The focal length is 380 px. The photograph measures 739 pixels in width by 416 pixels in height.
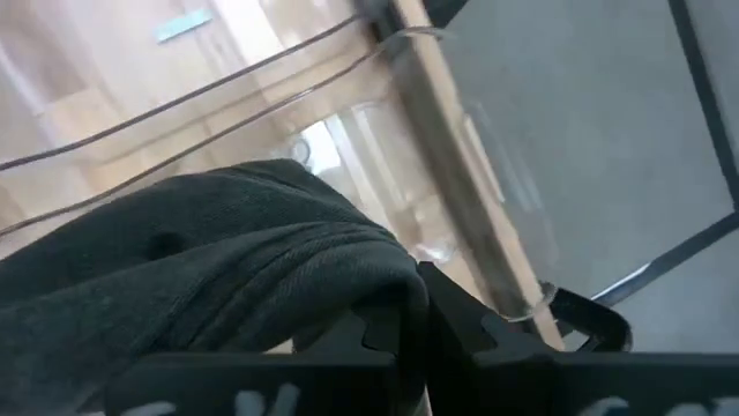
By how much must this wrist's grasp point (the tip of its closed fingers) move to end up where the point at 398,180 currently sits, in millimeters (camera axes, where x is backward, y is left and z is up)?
(-186, -12, 41)

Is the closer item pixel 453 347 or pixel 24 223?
pixel 453 347

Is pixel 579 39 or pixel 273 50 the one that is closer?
pixel 273 50

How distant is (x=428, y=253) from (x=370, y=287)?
0.744 feet

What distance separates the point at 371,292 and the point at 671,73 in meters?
1.777

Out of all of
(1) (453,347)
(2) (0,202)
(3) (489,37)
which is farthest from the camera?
(3) (489,37)

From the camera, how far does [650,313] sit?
1.436m

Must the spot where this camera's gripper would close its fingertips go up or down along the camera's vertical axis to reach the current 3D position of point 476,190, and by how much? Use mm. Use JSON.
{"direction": "up", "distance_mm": 34}

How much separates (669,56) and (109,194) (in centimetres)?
177.5

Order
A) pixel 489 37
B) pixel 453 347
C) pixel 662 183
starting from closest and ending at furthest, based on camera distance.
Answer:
pixel 453 347 < pixel 489 37 < pixel 662 183

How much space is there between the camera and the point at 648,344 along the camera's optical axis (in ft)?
4.746

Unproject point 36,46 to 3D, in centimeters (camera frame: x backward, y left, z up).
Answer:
(-23.8, 21.4, 10.5)

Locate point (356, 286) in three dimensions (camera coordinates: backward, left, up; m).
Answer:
(-0.083, 0.003, -0.017)

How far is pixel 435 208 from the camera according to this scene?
30.3 cm

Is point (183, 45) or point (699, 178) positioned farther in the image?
point (699, 178)

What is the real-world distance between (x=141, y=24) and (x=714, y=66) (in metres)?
1.903

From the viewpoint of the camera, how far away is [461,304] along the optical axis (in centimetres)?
7.6

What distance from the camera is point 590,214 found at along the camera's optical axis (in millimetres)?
1342

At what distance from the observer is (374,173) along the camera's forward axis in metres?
0.290

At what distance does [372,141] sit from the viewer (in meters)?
0.288

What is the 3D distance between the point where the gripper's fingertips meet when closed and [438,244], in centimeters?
20.1

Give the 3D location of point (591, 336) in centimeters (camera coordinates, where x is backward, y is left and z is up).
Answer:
(-32.4, -19.3, -11.0)

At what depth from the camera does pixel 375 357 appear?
36mm

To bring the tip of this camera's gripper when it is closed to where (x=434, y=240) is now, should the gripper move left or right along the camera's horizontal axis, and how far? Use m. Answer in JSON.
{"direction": "right", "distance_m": 0.042}

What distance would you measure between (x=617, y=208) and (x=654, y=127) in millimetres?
331

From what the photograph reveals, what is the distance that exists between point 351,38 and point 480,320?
0.851 feet

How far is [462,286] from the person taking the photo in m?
0.311
